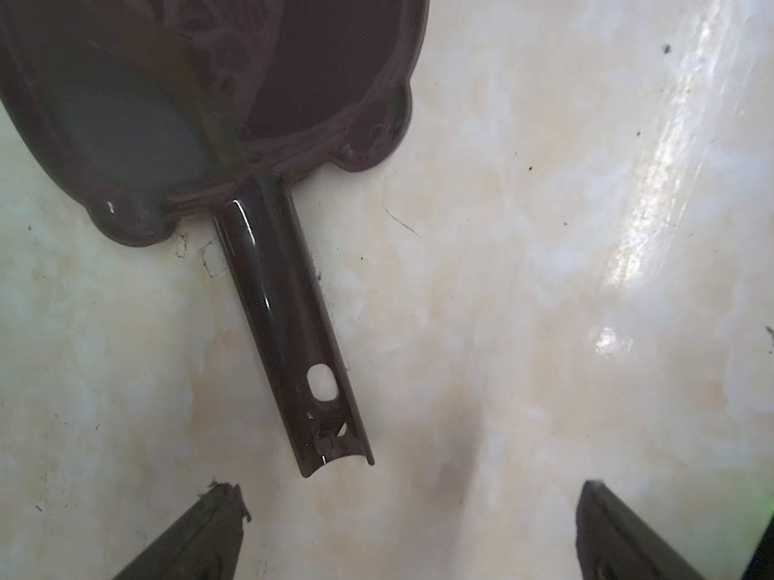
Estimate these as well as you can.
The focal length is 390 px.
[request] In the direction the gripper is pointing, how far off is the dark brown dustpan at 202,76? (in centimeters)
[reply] Along the tool axis, the dark brown dustpan at 202,76 sits beyond the tool tip by 8.6 cm.
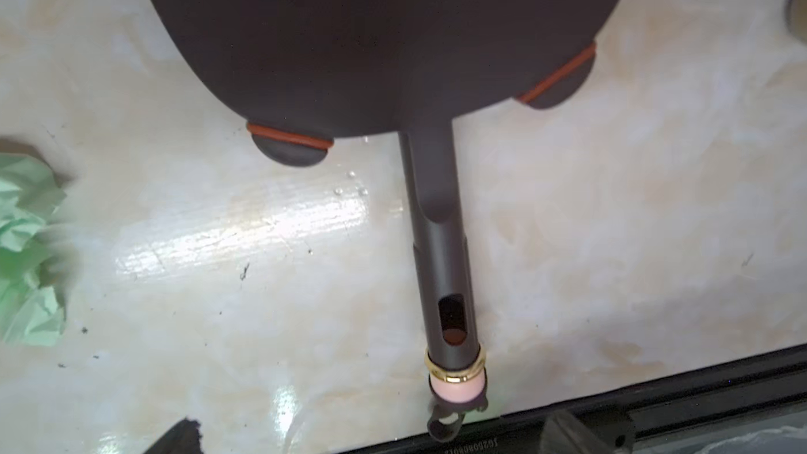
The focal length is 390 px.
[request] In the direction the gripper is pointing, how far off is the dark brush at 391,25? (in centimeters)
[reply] Along the tool axis, the dark brush at 391,25 sits beyond the tool tip by 5.8 cm.
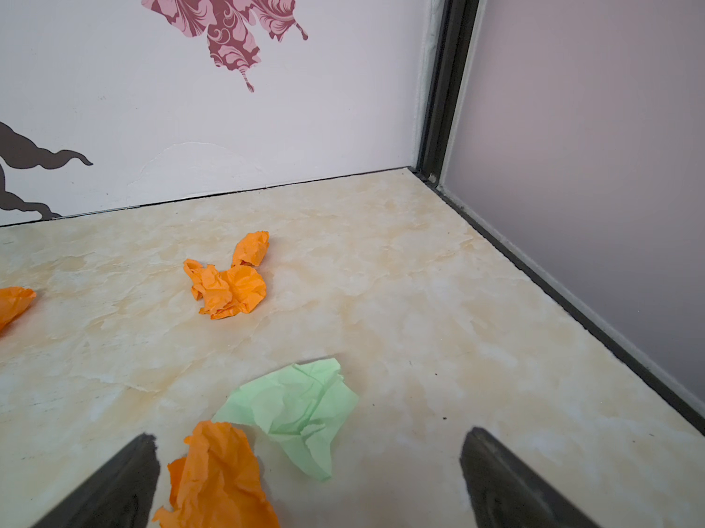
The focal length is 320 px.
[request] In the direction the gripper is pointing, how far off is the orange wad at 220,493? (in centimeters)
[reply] Along the tool axis, the orange wad at 220,493 sits beyond the tool tip by 3.1 cm.
